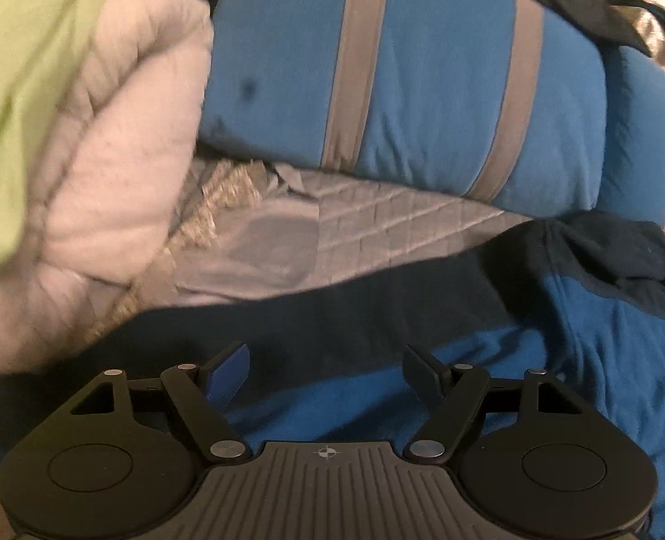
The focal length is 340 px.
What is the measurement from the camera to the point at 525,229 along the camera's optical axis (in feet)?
0.949

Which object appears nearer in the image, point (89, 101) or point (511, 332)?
point (89, 101)

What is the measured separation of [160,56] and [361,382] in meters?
0.324

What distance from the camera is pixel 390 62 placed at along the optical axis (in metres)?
0.294

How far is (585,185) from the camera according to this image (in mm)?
338

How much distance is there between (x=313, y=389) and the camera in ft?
0.696

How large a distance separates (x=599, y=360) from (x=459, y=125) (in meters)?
0.275

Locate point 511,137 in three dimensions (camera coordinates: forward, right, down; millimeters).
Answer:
(325, 208, -154)

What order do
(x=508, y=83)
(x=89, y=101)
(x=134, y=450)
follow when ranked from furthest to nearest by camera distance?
(x=508, y=83) > (x=89, y=101) > (x=134, y=450)

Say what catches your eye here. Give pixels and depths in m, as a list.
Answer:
- quilted bedspread (375, 224): 0.347 m

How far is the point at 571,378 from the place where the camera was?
0.611 feet

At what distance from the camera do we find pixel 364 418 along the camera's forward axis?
199mm

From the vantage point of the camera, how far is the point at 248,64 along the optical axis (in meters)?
0.292

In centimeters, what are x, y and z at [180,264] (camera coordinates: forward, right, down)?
(27.4, -13.4, -0.5)

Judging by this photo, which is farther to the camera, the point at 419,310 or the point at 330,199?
the point at 330,199

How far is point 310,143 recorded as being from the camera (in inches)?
13.73

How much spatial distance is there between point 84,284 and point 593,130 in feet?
1.964

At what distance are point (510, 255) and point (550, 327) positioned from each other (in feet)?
0.284
